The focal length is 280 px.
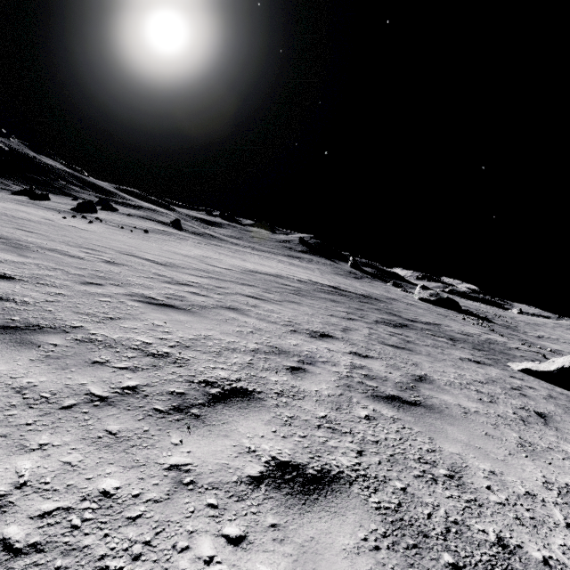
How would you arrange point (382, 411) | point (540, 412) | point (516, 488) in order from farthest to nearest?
point (540, 412) > point (382, 411) > point (516, 488)

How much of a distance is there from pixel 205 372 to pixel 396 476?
194 cm

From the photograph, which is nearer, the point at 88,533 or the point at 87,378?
the point at 88,533

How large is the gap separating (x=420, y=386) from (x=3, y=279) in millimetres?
6576

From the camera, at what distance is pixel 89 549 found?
3.68 feet

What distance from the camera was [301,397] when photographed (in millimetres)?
3043

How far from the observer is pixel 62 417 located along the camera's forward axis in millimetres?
1796

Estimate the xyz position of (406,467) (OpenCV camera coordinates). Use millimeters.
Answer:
(991, 1484, 2322)

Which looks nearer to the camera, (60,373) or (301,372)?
(60,373)

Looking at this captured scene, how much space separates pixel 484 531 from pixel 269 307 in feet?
21.3

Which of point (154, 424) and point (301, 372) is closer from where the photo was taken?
point (154, 424)

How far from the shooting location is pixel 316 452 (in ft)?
7.12

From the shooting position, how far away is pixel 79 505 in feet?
4.21

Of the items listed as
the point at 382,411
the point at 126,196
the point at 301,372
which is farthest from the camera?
the point at 126,196

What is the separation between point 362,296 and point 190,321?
18.7 meters

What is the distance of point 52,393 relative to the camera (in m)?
1.99

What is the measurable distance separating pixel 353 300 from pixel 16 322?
1589 centimetres

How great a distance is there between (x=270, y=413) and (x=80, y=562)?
1.61 metres

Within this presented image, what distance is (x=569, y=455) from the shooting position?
3.61m

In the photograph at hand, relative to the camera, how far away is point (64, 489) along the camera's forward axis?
134 cm

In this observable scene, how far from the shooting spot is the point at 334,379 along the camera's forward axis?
3875mm

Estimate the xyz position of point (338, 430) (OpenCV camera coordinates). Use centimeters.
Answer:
(49, 133, 260)

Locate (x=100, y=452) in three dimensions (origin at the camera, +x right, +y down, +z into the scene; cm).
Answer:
(-104, 95, 160)
